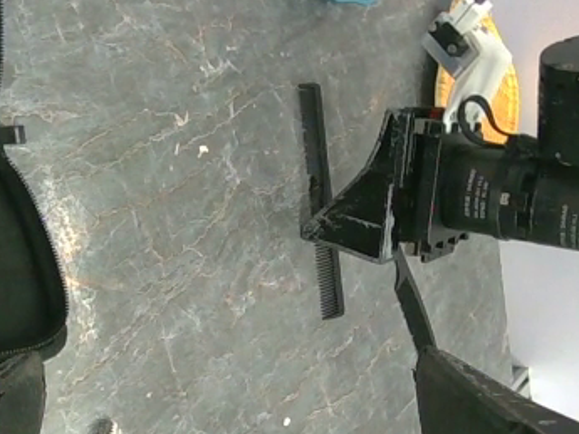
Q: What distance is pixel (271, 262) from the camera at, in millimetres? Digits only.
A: 466
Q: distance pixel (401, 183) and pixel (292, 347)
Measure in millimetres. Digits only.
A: 144
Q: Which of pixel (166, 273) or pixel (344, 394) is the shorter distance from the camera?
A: pixel (166, 273)
